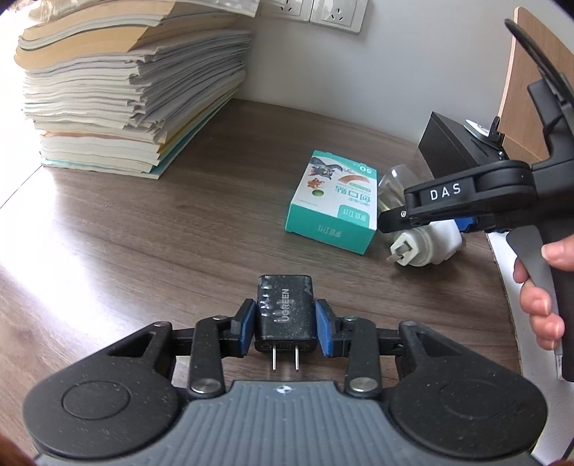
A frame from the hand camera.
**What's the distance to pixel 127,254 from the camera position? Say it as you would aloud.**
One hundred eighty-four millimetres.

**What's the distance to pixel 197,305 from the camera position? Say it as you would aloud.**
One hundred sixty-nine millimetres.

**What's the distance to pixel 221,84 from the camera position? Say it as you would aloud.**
Three hundred twenty-two millimetres.

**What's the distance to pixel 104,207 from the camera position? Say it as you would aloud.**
Two hundred twelve millimetres.

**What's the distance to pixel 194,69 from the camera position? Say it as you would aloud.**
Two hundred thirty-eight millimetres.

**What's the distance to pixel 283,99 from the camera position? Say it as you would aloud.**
Four hundred forty-three millimetres.

